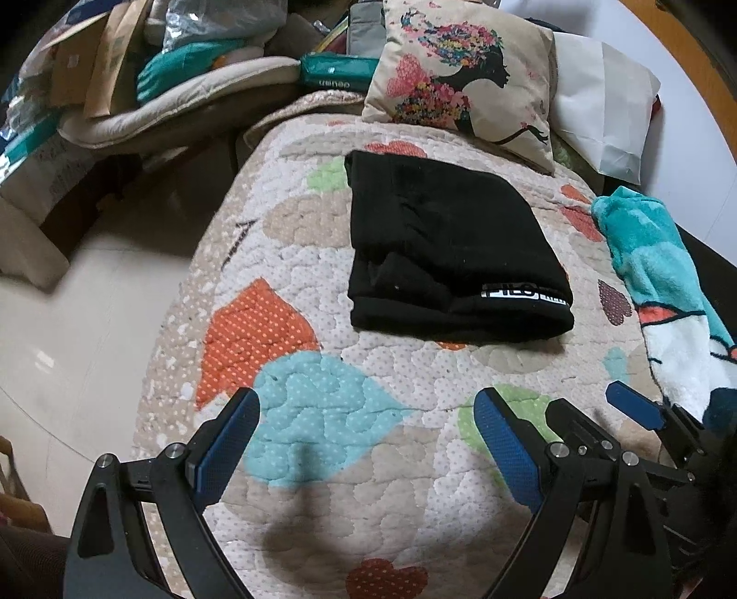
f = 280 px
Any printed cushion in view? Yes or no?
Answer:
yes
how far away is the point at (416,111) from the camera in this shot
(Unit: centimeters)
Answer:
roughly 38.2 centimetres
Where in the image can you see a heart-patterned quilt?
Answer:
(323,415)
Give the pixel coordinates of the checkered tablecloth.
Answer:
not in this picture
